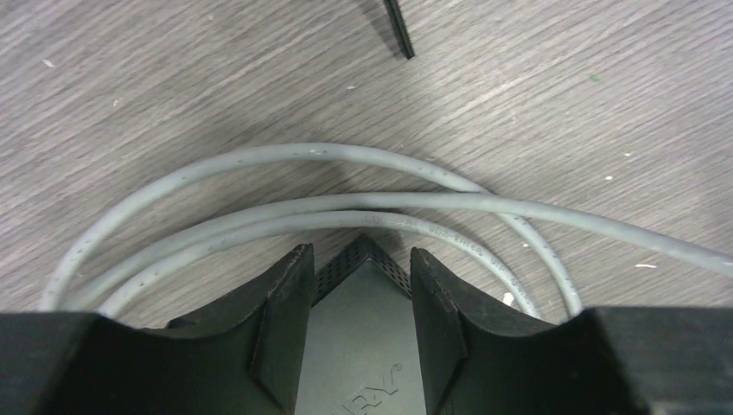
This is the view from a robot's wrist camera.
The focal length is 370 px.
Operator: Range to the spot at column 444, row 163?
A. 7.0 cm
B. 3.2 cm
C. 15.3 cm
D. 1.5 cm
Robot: C
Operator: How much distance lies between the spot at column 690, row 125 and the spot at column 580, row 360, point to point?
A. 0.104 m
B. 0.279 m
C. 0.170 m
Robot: C
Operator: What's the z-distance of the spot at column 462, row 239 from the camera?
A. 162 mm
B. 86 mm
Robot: A
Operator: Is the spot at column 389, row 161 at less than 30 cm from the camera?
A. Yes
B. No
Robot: A
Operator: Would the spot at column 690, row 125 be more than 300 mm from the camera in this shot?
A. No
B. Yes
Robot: A
